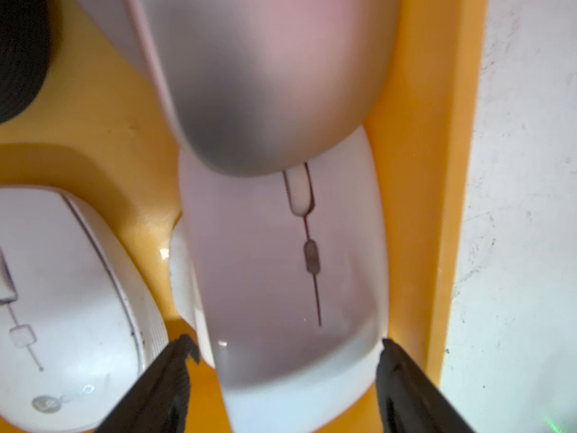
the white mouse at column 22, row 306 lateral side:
left
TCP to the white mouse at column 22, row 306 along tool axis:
1.3 centimetres
